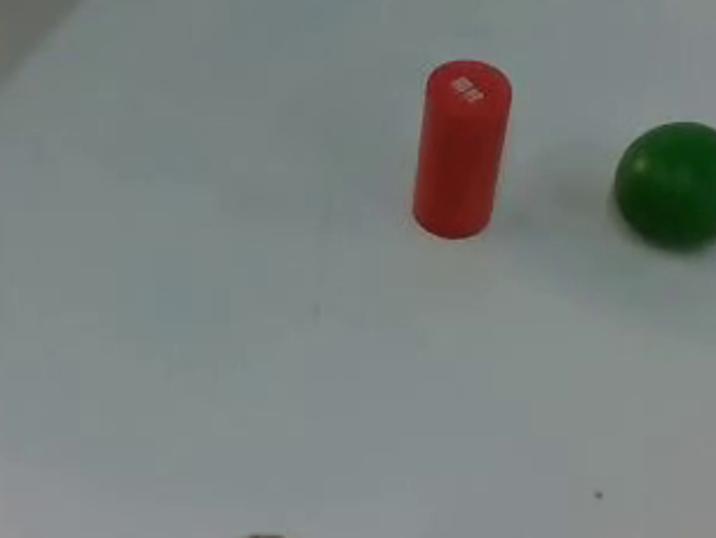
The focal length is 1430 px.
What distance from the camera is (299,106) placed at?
553mm

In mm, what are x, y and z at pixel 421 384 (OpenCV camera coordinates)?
(21, 38, 472)

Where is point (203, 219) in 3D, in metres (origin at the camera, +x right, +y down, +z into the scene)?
(-0.056, -0.018, 0.514)

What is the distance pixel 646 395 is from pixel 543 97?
0.143 metres

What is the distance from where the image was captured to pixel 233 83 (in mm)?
560

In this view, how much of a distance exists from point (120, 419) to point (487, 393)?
11.9 cm

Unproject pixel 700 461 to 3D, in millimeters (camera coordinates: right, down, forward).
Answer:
(108, 61, 457)

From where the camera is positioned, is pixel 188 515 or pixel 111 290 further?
pixel 111 290

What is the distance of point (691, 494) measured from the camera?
1.475 ft

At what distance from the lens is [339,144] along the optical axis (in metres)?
0.541

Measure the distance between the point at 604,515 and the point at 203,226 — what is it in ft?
0.568

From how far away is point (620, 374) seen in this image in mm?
478

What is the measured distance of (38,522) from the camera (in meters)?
0.432

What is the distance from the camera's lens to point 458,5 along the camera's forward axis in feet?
1.955

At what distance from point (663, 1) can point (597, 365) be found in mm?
196

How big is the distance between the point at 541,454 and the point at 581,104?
6.45 inches

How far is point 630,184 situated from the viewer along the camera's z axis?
0.499 metres

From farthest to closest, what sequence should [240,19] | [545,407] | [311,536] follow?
[240,19]
[545,407]
[311,536]

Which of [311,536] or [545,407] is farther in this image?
[545,407]

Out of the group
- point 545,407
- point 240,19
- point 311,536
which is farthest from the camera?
point 240,19

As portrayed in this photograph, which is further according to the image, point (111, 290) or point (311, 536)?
point (111, 290)

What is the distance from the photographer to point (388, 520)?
0.438 meters

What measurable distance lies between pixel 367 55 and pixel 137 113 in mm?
96
